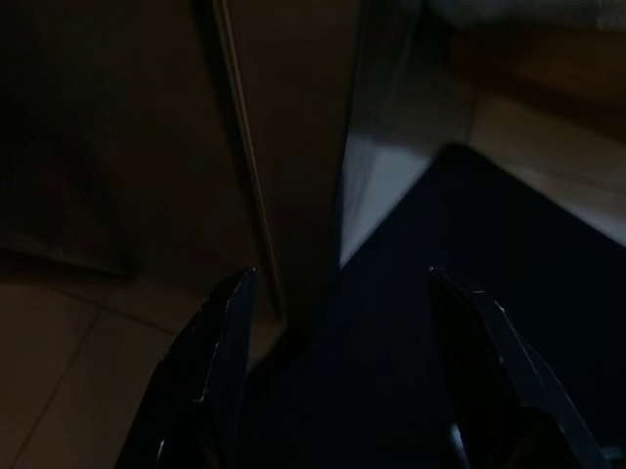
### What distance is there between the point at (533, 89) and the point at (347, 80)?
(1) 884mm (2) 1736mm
1

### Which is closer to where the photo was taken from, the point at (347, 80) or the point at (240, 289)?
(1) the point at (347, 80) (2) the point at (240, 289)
2

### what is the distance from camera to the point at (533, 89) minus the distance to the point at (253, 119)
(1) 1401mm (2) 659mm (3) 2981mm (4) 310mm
2

